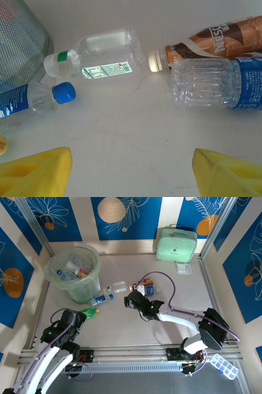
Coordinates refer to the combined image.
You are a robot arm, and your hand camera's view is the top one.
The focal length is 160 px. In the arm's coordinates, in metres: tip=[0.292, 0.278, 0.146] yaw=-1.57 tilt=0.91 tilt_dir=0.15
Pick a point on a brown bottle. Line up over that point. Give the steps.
Brown bottle: at (221, 39)
Spot straight below the gripper: (150, 164)
Gap right in the image: about 0.100 m
Gap up in the image: about 0.144 m
Image right, in the arm's axes = (cos(yaw), sin(yaw)) = (cos(-1.57), sin(-1.57)) = (0.001, -1.000)
Image up, in the arm's axes = (-sin(yaw), cos(yaw)) = (1.000, 0.001)
Move = gap right * image right + gap up * image up = 0.100 * (0.001, -1.000) + 0.144 * (1.000, 0.001) = (0.144, -0.100) m
Goal = tip + move = (0.292, 0.278) + (0.144, -0.100) = (0.436, 0.178) m
Distance to move = sqrt(0.144^2 + (-0.100)^2) = 0.175 m
Lined up already (within 0.02 m)? 0.175 >= 0.02, so no
